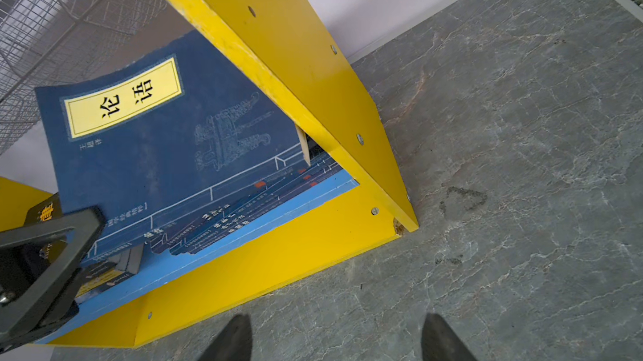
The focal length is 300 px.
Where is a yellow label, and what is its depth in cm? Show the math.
Location: (109, 106)
Edge pixels: (68, 121), (178, 77)
Apparent size = √((178 - 68)² + (121 - 77)²) = 118 px
Real size ≈ 9.2 cm
Distance from the camera = focal length · real size / apparent size = 300 · 9.2 / 118 = 23.4 cm
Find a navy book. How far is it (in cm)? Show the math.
Location: (172, 141)
Edge pixels: (142, 58), (200, 220)
Apparent size = √((200 - 142)² + (220 - 58)²) = 172 px
Real size ≈ 13.2 cm
Distance from the camera = focal length · real size / apparent size = 300 · 13.2 / 172 = 23.0 cm
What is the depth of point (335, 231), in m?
0.385
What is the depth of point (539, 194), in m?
0.298
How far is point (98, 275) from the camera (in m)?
0.329
